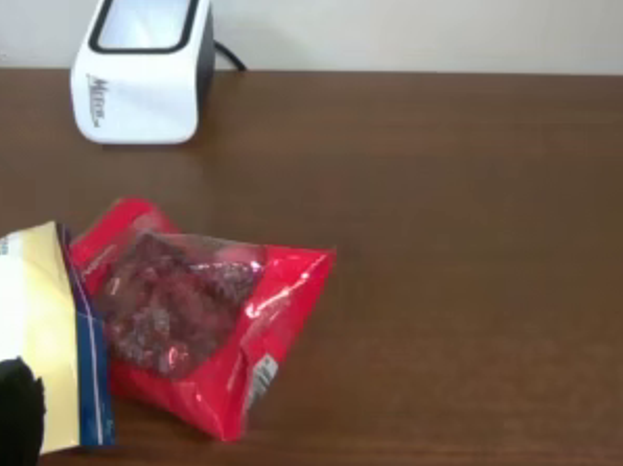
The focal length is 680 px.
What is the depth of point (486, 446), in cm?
28.1
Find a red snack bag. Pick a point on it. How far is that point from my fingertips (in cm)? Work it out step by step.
Where the fingertips would meet: at (362, 399), depth ≈ 9.5 cm
Red snack bag: at (199, 297), depth ≈ 30.1 cm
Ahead = object depth − fingertip depth = 30.1 − 9.5 = 20.6 cm
Right of the fingertips ≈ -7.3 cm
Down from the fingertips ≈ 3.1 cm
Total distance = √(ahead² + right² + down²) = √(20.6² + (-7.3)² + 3.1²) = 22.1 cm
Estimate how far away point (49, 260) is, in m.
0.278
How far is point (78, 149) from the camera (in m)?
0.498
